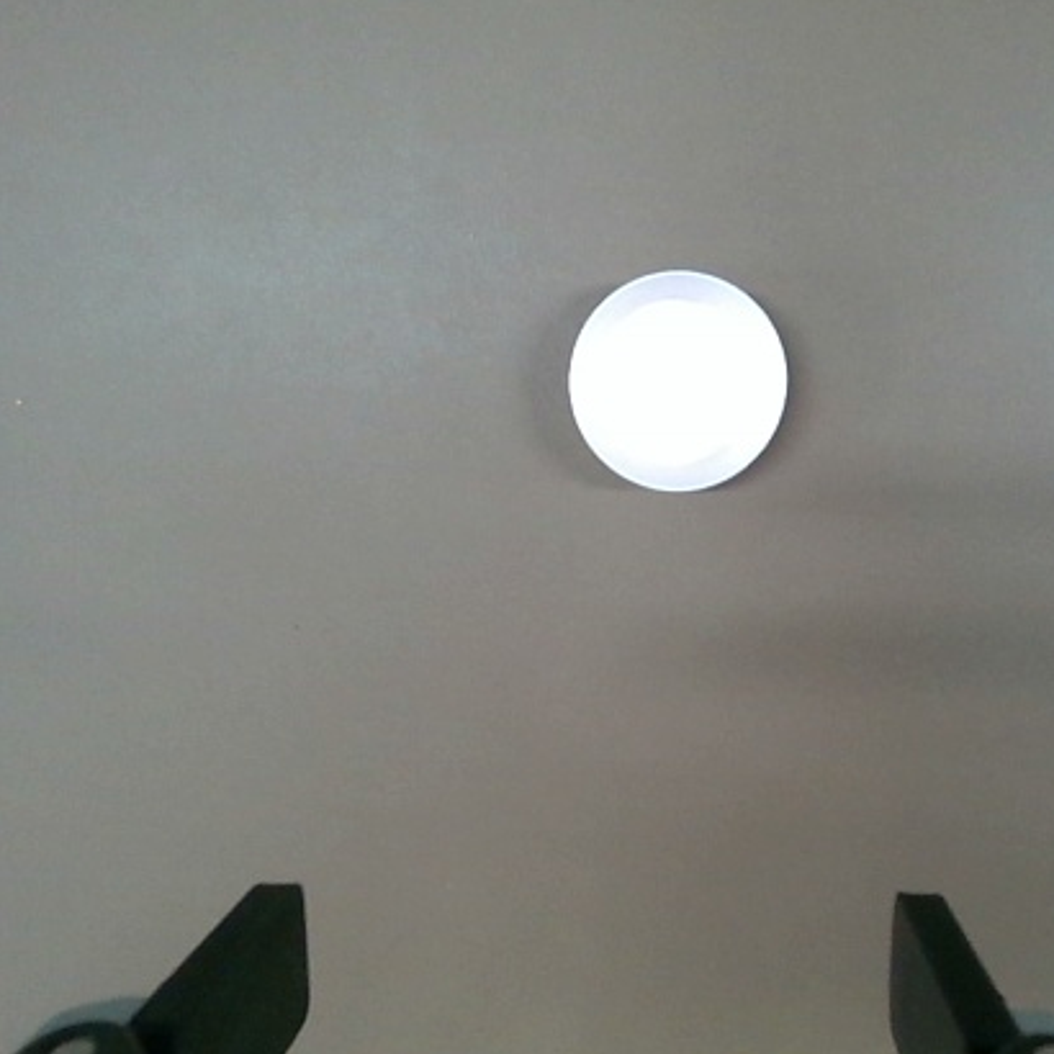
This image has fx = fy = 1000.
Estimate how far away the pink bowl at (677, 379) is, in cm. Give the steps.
Actual size: about 12.5 cm
Opposite edges: (677, 271), (677, 492)
Size in pixels = 492 - 271 = 221 px
Distance = focal length * actual size / size in pixels = 1000 * 12.5 / 221 = 56.6 cm
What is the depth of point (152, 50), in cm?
55.0
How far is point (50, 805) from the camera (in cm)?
63.2
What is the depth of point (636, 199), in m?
0.571
